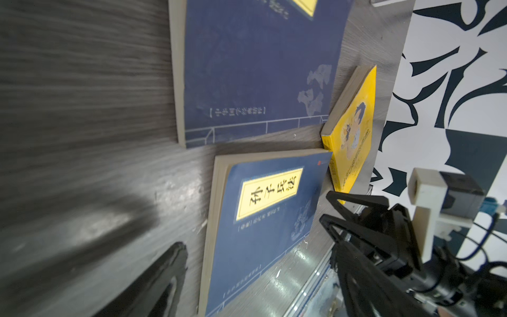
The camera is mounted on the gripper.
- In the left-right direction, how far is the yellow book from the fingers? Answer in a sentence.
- The sideways correction needed to align the end effector with the yellow book is 13.6cm right.
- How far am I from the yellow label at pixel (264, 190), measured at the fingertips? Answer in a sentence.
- The distance separating the yellow label at pixel (264, 190) from the fingertips is 6.5cm.
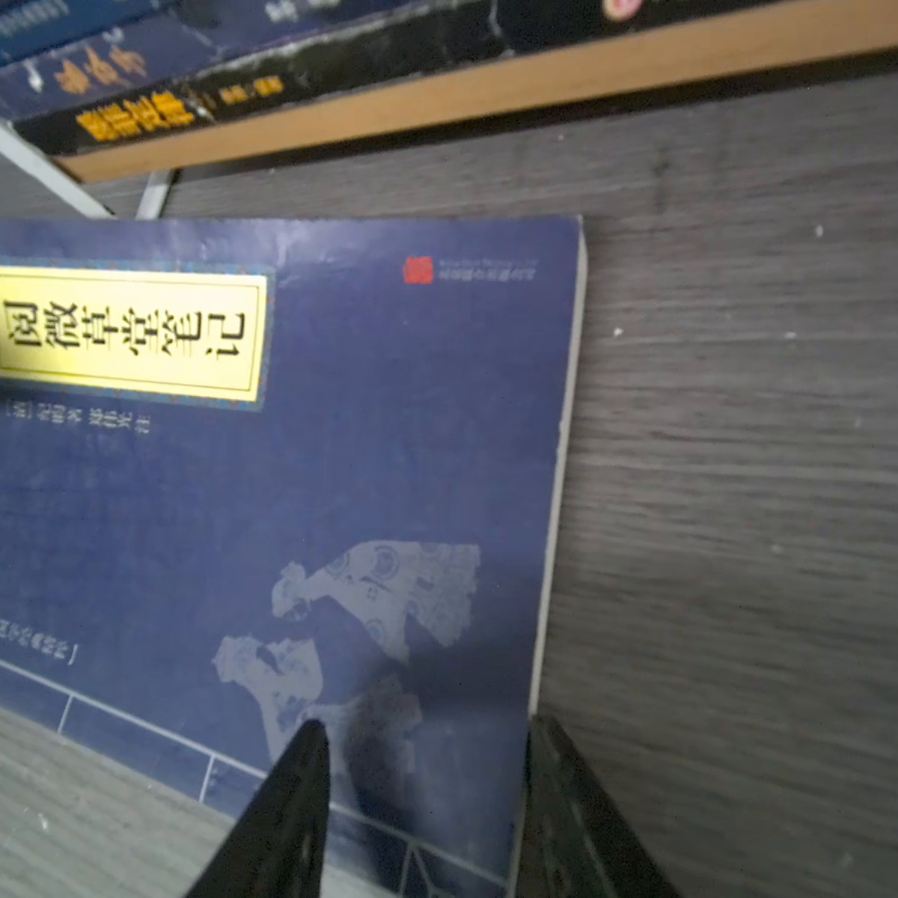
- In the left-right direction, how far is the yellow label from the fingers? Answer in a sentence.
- The sideways correction needed to align the end effector with the yellow label is 7.6cm left.
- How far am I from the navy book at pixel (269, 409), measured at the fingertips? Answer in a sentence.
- The distance separating the navy book at pixel (269, 409) from the fingertips is 8.0cm.
